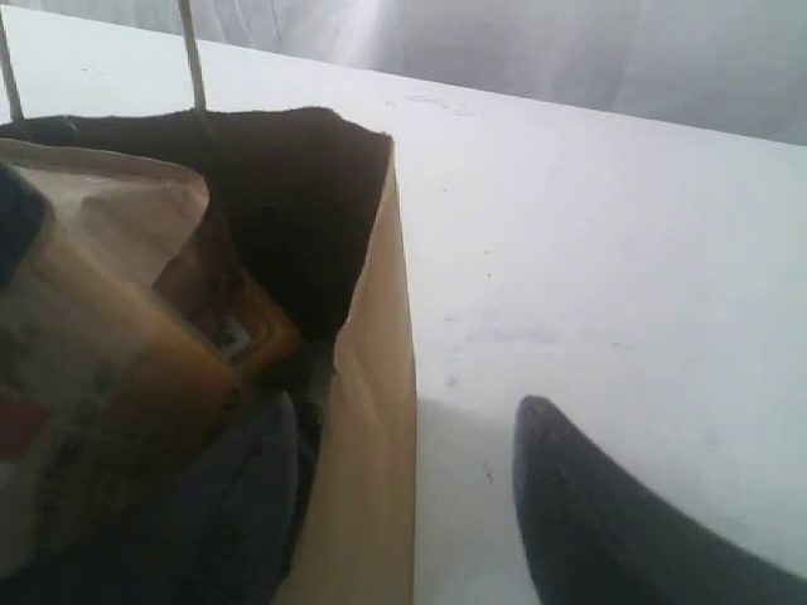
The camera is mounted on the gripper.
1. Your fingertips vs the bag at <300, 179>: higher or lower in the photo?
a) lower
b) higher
a
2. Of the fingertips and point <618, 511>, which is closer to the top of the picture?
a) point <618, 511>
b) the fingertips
b
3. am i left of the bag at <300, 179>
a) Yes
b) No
b
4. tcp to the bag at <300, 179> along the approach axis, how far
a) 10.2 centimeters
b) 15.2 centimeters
b
